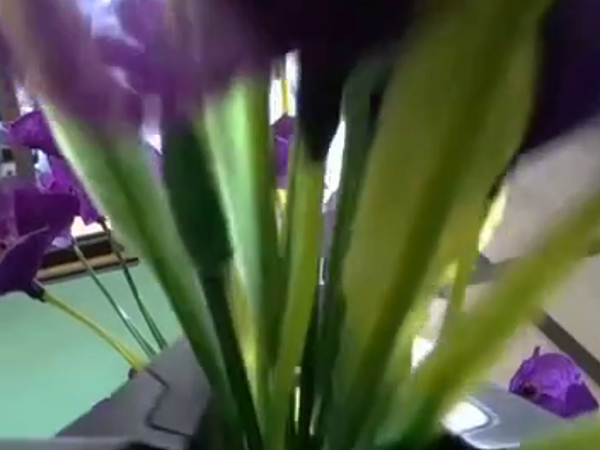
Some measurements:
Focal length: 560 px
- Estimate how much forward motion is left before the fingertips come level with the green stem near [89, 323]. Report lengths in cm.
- 34.6 cm
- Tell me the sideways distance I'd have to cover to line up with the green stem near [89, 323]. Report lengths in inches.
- 6.0 in to the left
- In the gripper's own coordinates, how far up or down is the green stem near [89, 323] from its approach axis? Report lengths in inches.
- 7.9 in down
